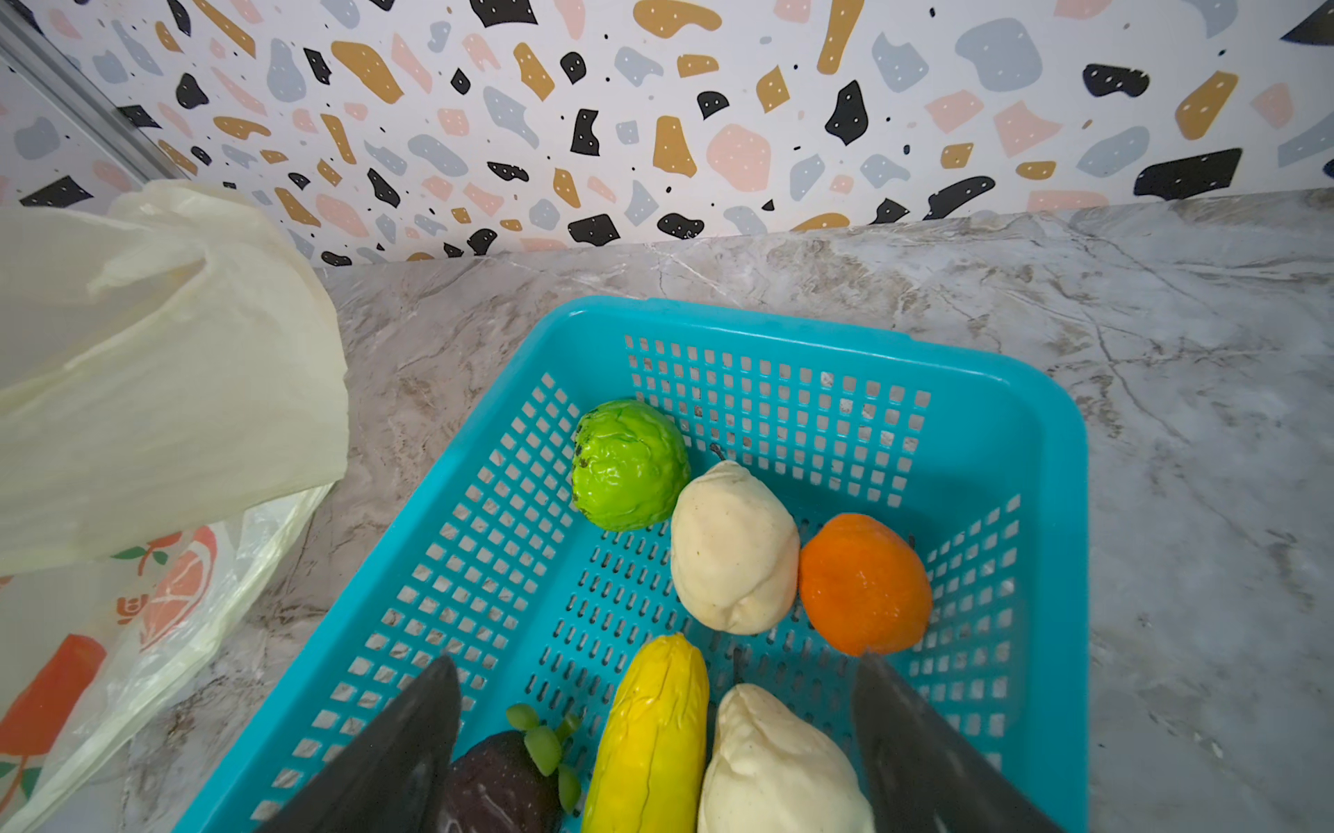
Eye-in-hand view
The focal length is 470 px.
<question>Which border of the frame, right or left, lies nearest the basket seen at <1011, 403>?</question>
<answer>Right</answer>
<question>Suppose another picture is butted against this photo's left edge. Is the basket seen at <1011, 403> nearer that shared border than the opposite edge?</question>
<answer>No</answer>
